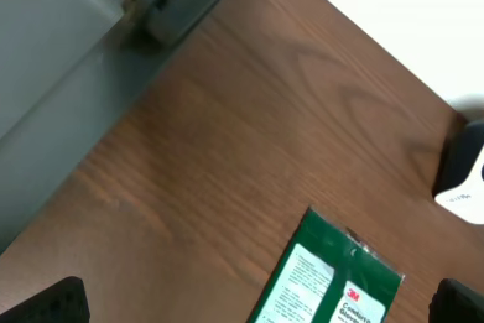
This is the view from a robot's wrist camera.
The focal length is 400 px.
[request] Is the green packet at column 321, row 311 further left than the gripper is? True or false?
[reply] false
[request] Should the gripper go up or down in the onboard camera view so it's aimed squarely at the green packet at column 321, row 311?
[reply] down
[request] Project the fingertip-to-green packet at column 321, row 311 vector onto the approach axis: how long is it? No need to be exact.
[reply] 23 centimetres
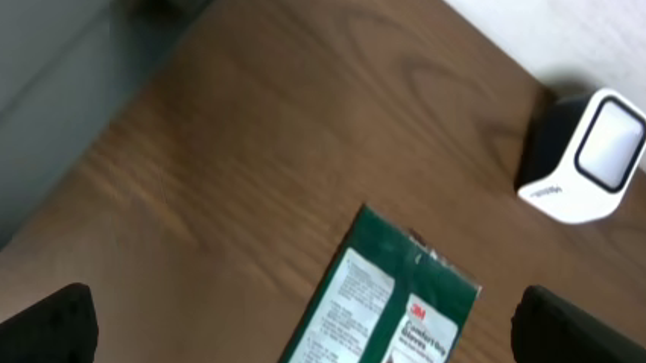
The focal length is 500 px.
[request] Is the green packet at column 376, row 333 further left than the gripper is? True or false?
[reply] false
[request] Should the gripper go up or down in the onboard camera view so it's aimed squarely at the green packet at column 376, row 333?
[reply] down
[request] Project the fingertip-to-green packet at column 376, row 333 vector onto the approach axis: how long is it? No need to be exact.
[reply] 22 centimetres
